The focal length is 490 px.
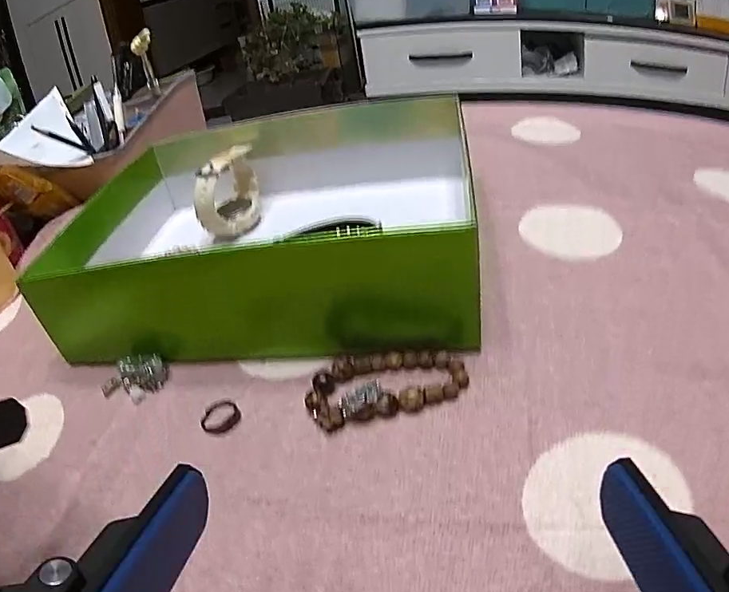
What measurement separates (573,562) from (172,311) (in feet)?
0.735

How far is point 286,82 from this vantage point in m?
1.771

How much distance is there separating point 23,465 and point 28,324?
0.542ft

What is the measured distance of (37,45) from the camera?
7.252ft

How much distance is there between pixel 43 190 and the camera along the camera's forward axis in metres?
0.457

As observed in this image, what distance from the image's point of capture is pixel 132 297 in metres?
0.246

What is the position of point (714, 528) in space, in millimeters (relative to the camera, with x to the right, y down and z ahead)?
(138, 91, 142)

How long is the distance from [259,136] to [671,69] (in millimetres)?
1772

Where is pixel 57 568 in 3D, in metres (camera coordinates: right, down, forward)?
(-0.055, 0.045, 0.063)

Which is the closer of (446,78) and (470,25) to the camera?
(470,25)

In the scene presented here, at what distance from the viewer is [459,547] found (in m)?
0.166

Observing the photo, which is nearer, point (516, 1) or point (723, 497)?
point (723, 497)

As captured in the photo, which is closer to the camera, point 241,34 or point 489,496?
point 489,496

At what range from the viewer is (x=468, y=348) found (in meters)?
0.243

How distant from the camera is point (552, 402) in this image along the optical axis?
212mm

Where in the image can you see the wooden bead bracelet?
(390,389)

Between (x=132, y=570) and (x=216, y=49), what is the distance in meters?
3.964

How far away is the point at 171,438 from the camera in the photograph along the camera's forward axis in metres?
0.234
